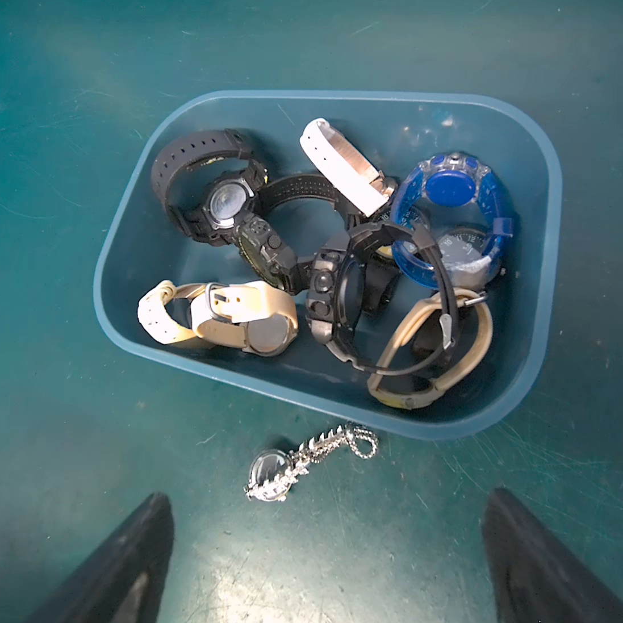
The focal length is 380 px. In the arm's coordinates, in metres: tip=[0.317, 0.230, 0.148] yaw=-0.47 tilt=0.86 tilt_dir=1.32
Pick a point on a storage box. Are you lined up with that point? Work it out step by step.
Storage box: pixel (543, 284)
Going straight down, the gripper lands at: (376, 493)
Error right in the image ≈ 0.083 m
Error up in the image ≈ 0.084 m
Image right, in the arm's axes = (cos(yaw), sin(yaw)) = (cos(-0.47), sin(-0.47)) = (0.892, -0.453)
Image up, in the arm's axes = (-sin(yaw), cos(yaw)) = (0.453, 0.892)
Move = error right × image right + error up × image up = 0.083 × (0.892, -0.453) + 0.084 × (0.453, 0.892) = (0.112, 0.037) m
Target = tip + move = (0.317, 0.230) + (0.112, 0.037) = (0.429, 0.267) m
Length of the move = √(0.112² + 0.037²) = 0.118 m
Lined up (within 0.02 m)? 0.118 ≥ 0.02, so no
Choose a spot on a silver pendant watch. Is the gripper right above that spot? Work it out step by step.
Silver pendant watch: pixel (275, 481)
Going straight down, the gripper lands at: (376, 493)
Error right in the image ≈ -0.055 m
Error up in the image ≈ 0.006 m
Image right, in the arm's axes = (cos(yaw), sin(yaw)) = (cos(-0.47), sin(-0.47)) = (0.892, -0.453)
Image up, in the arm's axes = (-sin(yaw), cos(yaw)) = (0.453, 0.892)
Move = error right × image right + error up × image up = -0.055 × (0.892, -0.453) + 0.006 × (0.453, 0.892) = (-0.046, 0.030) m
Target = tip + move = (0.317, 0.230) + (-0.046, 0.030) = (0.271, 0.260) m
Length of the move = √((-0.046)² + 0.030²) = 0.055 m
Lined up (within 0.02 m)? 0.055 ≥ 0.02, so no
